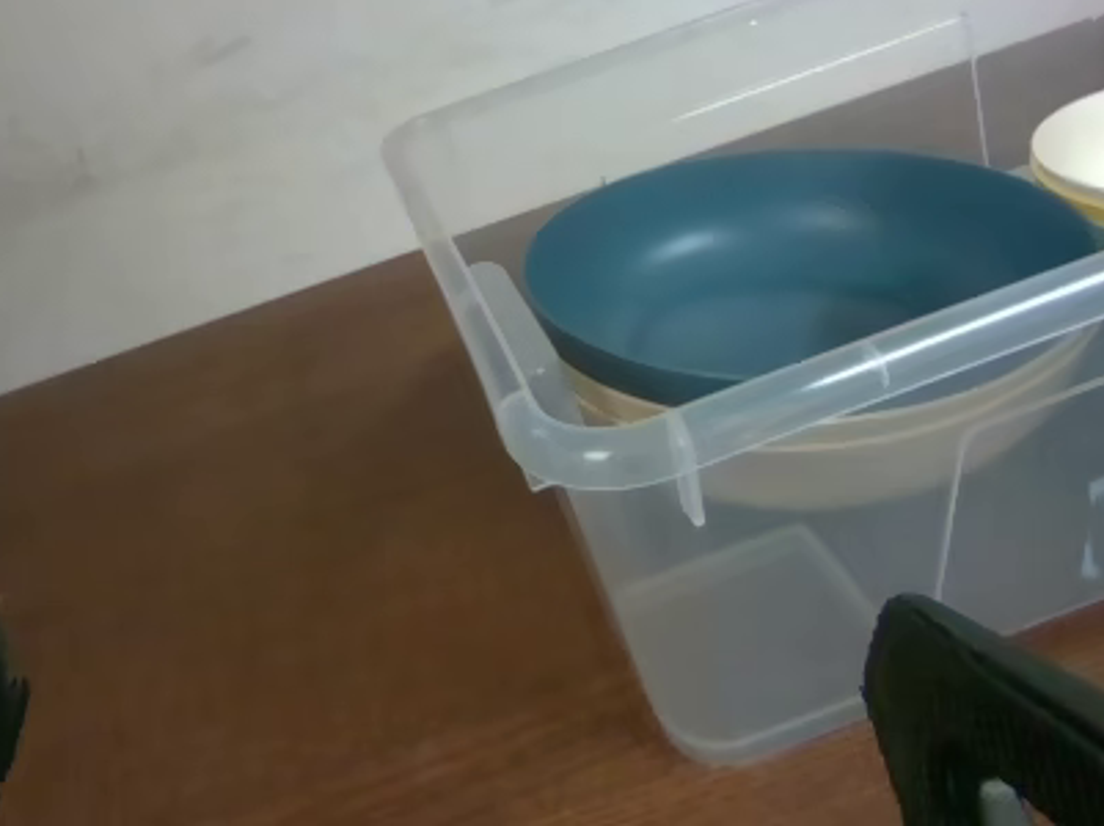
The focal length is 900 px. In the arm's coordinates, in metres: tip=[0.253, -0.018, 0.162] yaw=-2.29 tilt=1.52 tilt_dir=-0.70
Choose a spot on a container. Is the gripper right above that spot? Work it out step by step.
Container: pixel (744, 582)
Spot straight below the gripper: below the image
Offset right in the image ≈ 0.045 m
Offset up in the image ≈ 0.098 m
Image right, in the arm's axes = (cos(yaw), sin(yaw)) = (cos(-2.29), sin(-2.29)) = (-0.659, -0.752)
Image up, in the arm's axes = (-sin(yaw), cos(yaw)) = (0.752, -0.659)
Move = offset right × image right + offset up × image up = 0.045 × (-0.659, -0.752) + 0.098 × (0.752, -0.659) = (0.044, -0.098) m
Goal = tip + move = (0.253, -0.018) + (0.044, -0.098) = (0.297, -0.116) m
Length of the move = √(0.044² + (-0.098)²) = 0.107 m
Lined up (within 0.02 m)? 0.107 ≥ 0.02, so no
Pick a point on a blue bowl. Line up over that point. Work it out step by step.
Blue bowl: pixel (733, 262)
Spot straight below the gripper: below the image
Offset right in the image ≈ 0.097 m
Offset up in the image ≈ 0.315 m
Image right, in the arm's axes = (cos(yaw), sin(yaw)) = (cos(-2.29), sin(-2.29)) = (-0.659, -0.752)
Image up, in the arm's axes = (-sin(yaw), cos(yaw)) = (0.752, -0.659)
Move = offset right × image right + offset up × image up = 0.097 × (-0.659, -0.752) + 0.315 × (0.752, -0.659) = (0.173, -0.281) m
Goal = tip + move = (0.253, -0.018) + (0.173, -0.281) = (0.426, -0.299) m
Length of the move = √(0.173² + (-0.281)²) = 0.330 m
Lined up before the move (within 0.02 m)? 0.330 ≥ 0.02, so no
